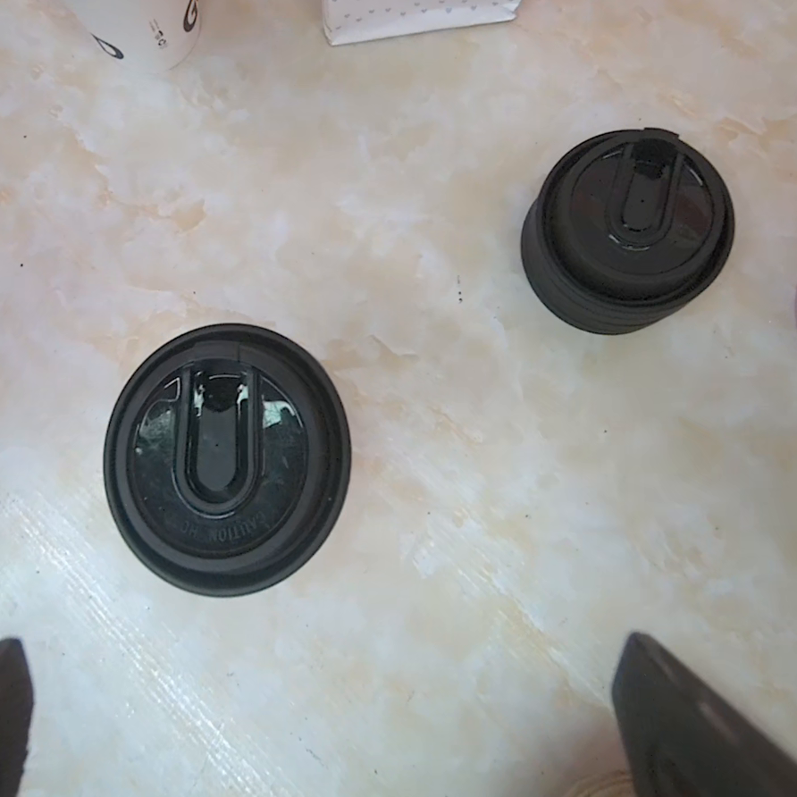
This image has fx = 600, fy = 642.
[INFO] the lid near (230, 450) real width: 8.4 centimeters.
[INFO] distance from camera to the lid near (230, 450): 19.9 centimeters.
